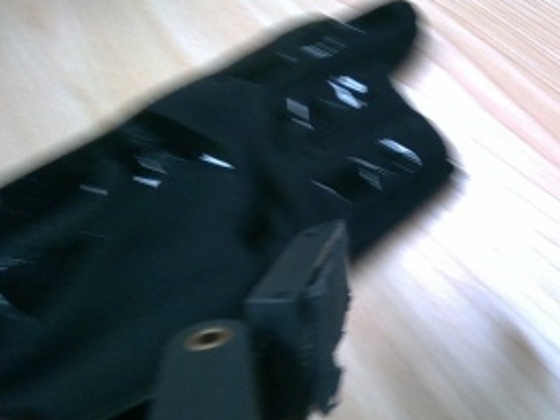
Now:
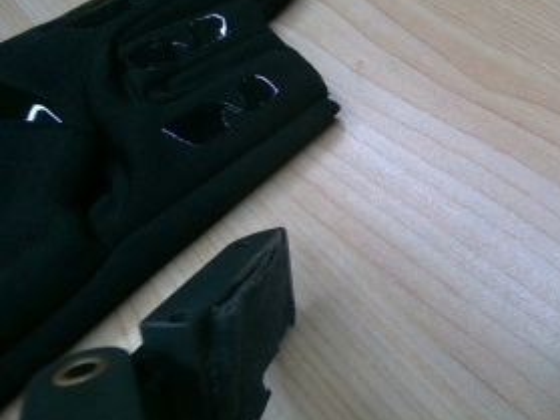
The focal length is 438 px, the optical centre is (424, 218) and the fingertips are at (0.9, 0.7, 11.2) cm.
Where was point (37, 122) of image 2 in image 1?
[214, 164]
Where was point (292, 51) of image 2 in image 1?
[421, 118]
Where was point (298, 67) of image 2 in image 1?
[425, 133]
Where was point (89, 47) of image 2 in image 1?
[256, 100]
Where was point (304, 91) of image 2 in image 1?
[429, 155]
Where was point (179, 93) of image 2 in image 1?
[328, 148]
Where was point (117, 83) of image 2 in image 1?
[278, 135]
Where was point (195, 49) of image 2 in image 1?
[342, 110]
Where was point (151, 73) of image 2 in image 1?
[306, 129]
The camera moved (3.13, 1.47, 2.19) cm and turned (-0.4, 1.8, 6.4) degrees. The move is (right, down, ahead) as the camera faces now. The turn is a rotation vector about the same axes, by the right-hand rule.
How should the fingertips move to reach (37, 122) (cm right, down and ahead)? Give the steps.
In image 1: (214, 164)
Lens distortion: small
With the camera's turn undone = (214, 164) rotated by (0.4, -1.8, -6.4) degrees = (192, 185)
Parallax in x = 192 − 37 = 155 px
Pixels from centre = 192 − 424 = -232 px
Depth = (focal length × move right − pixels from centre × move ahead) / parallax = (438 × 3.13 − (-232) × 2.19) / 155 = (1370.94 − (-508.08)) / 155 = 1879.02 / 155 = 12.1 cm
Right of the camera = (x − centre x) × depth / focal length = (37 − 424) × 12.1 / 438 = -10.7 cm
Down from the camera = (y − centre y) × depth / focal length = (122 − 218) × 12.1 / 438 = -2.7 cm
From the fingertips = (right, down, depth) − fingertips = (-10.7, -2.7, 12.1) − (0.9, 0.7, 11.2) = (-11.6, -3.4, 0.9) cm
Between the fingers? no
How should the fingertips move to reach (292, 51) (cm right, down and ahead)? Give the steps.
In image 1: (421, 118)
Lens distortion: small
With the camera's turn undone = (421, 118) rotated by (0.4, -1.8, -6.4) degrees = (396, 116)
Parallax in x = 396 − 292 = 104 px
Pixels from centre = 396 − 424 = -28 px
Depth = (focal length × move right − pixels from centre × move ahead) / parallax = (438 × 3.13 − (-28) × 2.19) / 104 = (1370.94 − (-61.32)) / 104 = 1432.26 / 104 = 13.8 cm
Right of the camera = (x − centre x) × depth / focal length = (292 − 424) × 13.8 / 438 = -4.2 cm
Down from the camera = (y − centre y) × depth / focal length = (51 − 218) × 13.8 / 438 = -5.3 cm
From the fingertips = (right, down, depth) − fingertips = (-4.2, -5.3, 13.8) − (0.9, 0.7, 11.2) = (-5.1, -6.0, 2.6) cm
Between the fingers? no
